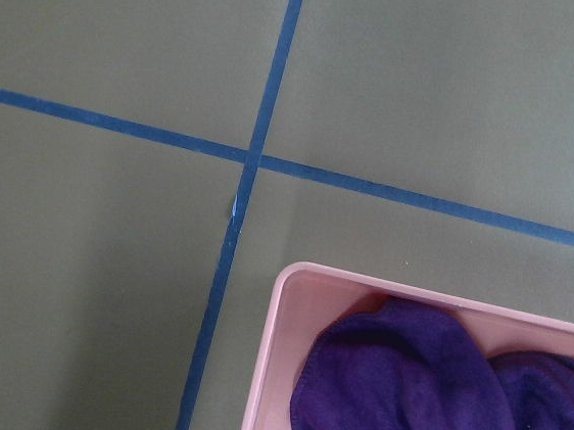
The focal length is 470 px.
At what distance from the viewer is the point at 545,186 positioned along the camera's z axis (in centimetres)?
35.5

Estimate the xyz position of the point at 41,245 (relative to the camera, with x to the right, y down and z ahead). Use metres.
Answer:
(-0.176, 0.022, 0.342)

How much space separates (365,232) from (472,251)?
0.08 m

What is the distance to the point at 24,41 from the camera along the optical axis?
13.96 inches

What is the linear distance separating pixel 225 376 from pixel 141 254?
10.6 cm

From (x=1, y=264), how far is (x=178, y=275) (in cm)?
12.6

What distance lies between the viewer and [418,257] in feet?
1.14

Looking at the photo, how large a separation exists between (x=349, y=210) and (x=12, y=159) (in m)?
0.25

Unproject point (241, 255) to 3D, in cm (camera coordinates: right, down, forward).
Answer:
(-3.3, 3.0, 34.5)

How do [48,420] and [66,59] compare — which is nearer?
[48,420]

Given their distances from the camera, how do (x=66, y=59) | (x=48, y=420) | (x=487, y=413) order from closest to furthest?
1. (x=487, y=413)
2. (x=48, y=420)
3. (x=66, y=59)

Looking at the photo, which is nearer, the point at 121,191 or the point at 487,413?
the point at 487,413

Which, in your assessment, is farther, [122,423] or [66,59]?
[66,59]

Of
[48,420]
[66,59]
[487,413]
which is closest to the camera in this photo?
[487,413]

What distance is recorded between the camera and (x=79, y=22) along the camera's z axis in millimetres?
357

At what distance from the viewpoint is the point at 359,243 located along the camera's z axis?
0.35 m

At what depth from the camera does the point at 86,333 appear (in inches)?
13.27

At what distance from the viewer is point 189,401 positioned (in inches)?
13.19

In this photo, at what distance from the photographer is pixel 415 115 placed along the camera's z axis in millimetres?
357

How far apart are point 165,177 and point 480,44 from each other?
0.26 meters

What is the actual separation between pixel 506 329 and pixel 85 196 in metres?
0.32

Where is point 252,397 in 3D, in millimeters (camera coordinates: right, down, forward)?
(-17, 91, 235)

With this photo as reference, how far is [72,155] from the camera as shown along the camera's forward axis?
0.35 m
